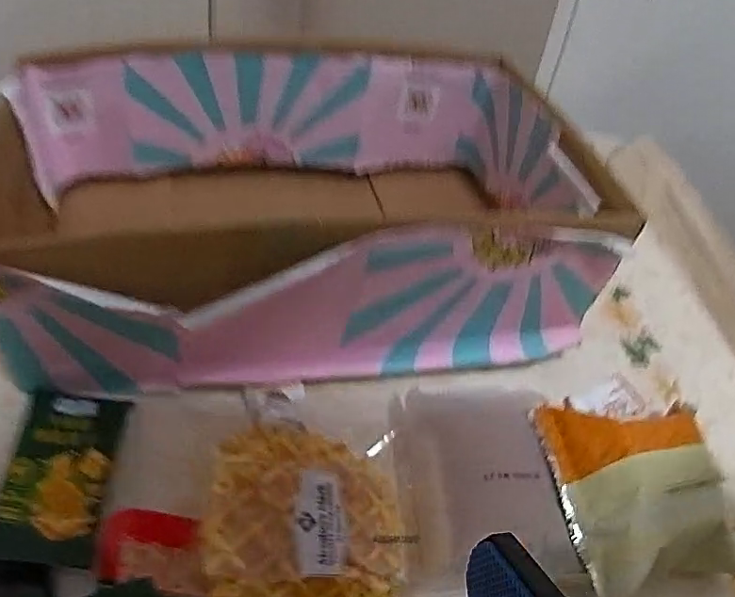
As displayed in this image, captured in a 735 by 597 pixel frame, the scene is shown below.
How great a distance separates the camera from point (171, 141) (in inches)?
14.51

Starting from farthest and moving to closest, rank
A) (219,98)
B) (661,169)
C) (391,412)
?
1. (661,169)
2. (219,98)
3. (391,412)

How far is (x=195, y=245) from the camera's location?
0.220m

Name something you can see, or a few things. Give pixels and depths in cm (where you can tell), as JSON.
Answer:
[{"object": "clear plastic packet", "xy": [476, 477]}, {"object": "cardboard box", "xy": [75, 209], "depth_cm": 33.5}, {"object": "yellow waffle snack", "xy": [302, 539], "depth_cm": 20.1}, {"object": "red packet", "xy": [146, 543], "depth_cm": 20.2}]

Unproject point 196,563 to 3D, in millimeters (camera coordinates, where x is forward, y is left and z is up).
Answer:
(203, 64, -104)

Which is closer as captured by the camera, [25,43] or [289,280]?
[289,280]

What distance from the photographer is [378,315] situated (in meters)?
0.271

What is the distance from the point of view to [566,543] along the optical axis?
0.229 m

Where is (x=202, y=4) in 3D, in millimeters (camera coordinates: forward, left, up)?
(1061, 304, 620)

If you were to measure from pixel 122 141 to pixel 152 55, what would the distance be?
66 mm

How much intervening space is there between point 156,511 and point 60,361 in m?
0.086

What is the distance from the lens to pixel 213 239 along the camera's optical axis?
22.0 cm

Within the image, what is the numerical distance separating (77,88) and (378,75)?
197 mm

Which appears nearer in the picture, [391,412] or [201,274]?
[201,274]

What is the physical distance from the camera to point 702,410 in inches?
13.38

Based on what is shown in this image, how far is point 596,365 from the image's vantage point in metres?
0.343

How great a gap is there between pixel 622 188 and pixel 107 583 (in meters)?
0.296

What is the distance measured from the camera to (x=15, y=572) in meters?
0.179
